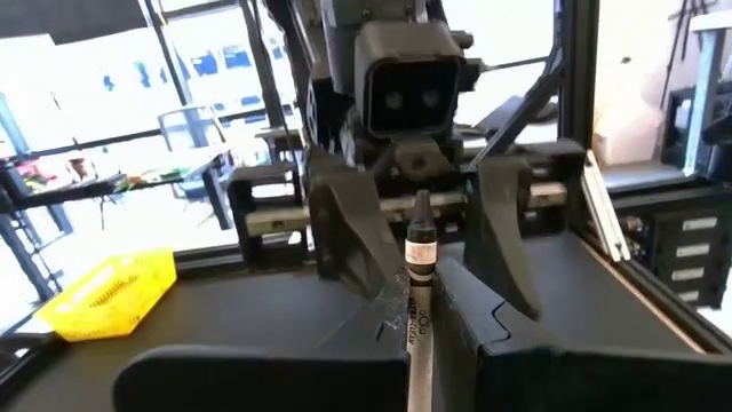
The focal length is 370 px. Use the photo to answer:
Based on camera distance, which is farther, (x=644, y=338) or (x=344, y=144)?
(x=644, y=338)

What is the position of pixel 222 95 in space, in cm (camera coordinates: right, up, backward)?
(-120.5, 93.6, -302.8)

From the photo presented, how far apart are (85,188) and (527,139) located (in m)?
2.023

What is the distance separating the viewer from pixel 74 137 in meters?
3.042

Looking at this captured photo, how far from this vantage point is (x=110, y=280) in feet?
1.854

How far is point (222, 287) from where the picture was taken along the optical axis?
55.5 cm

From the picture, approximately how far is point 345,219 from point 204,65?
330.1 cm

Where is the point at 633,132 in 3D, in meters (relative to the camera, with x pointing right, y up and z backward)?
(2.067, 0.606, -2.871)

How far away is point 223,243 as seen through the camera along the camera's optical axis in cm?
66.0

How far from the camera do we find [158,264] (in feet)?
1.859

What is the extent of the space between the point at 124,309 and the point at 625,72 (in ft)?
10.942

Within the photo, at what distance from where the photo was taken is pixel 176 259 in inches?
25.24

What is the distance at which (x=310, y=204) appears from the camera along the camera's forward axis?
17.3 cm

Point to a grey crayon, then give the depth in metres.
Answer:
[418,300], 0.083 metres

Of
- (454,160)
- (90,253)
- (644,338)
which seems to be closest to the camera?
(454,160)

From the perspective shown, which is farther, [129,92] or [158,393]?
[129,92]

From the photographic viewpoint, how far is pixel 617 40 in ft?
8.587

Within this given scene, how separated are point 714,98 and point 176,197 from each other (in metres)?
3.899
